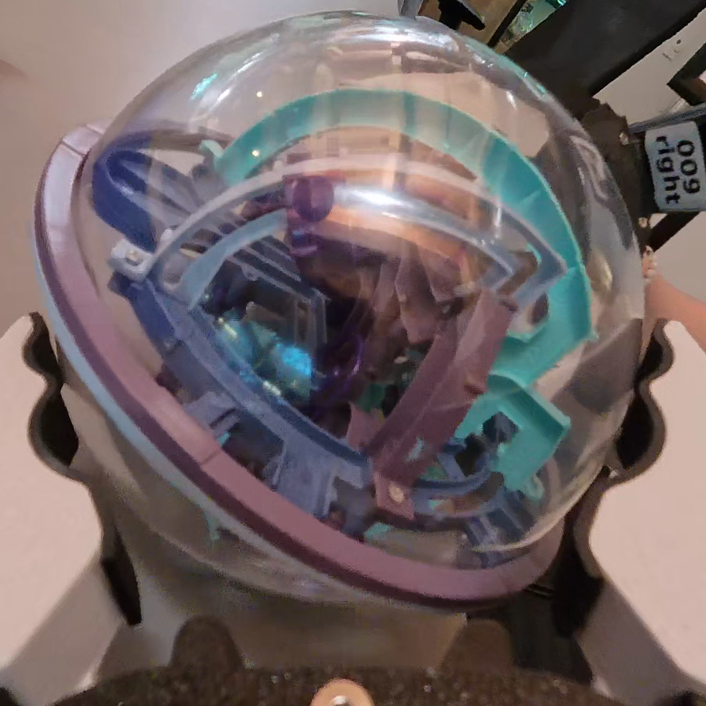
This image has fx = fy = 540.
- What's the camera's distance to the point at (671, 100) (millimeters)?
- Roughly 3493 millimeters.
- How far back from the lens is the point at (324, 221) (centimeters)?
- Roughly 10 centimeters.
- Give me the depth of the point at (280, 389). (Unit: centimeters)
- Roughly 10 centimeters.
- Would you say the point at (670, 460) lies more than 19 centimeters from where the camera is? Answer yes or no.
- No.
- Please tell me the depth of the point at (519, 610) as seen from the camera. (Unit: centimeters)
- Roughly 29 centimeters.
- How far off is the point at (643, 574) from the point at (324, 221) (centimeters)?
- Roughly 8 centimeters.
